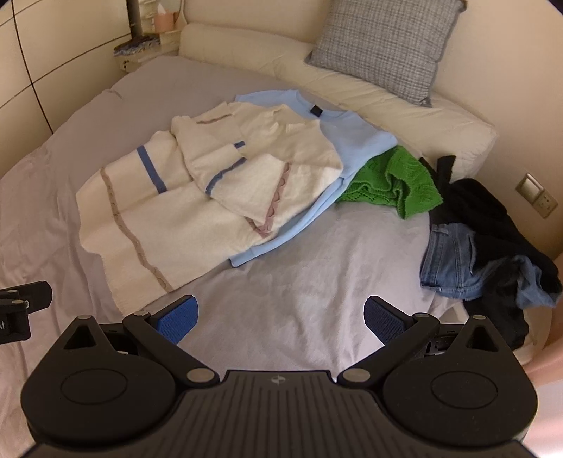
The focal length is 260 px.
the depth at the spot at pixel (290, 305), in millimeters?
Maybe 474 mm.
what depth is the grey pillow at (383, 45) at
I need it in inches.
21.7 in, roughly.
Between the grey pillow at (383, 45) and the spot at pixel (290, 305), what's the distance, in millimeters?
It comes to 722 mm.
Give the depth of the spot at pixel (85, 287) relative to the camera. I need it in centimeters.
47.2 cm.
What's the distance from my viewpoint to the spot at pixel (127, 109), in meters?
That's 0.767 m.
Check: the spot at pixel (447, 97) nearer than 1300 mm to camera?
Yes
